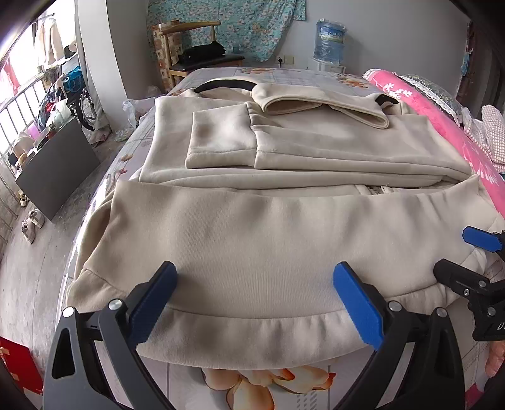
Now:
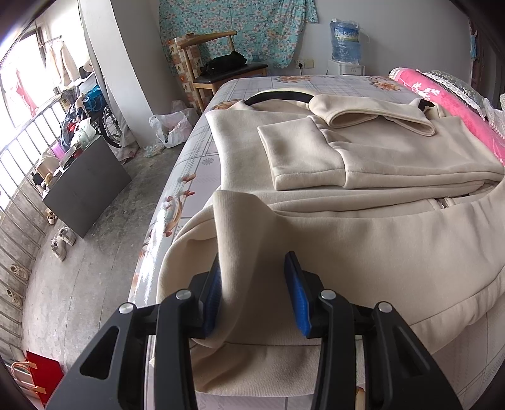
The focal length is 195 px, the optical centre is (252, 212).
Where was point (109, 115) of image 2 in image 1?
[87, 97]
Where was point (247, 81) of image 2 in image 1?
[212, 70]
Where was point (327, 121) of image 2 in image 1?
[262, 107]
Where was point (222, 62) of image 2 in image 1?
[198, 51]
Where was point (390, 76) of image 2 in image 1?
[364, 76]
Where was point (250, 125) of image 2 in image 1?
[189, 111]
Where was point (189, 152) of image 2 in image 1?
[135, 135]
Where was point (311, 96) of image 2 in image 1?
[254, 84]
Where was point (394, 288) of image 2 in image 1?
[284, 272]
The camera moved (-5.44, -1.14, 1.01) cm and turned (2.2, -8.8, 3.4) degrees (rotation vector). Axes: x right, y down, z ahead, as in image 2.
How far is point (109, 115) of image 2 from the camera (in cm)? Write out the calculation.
Same point in image 1: (87, 97)
Lens distortion: too large to triangulate
Depth ≈ 122.0 cm
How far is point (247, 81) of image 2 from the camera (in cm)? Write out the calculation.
Same point in image 1: (212, 70)
Lens distortion: too large to triangulate
Depth ≈ 46.5 cm
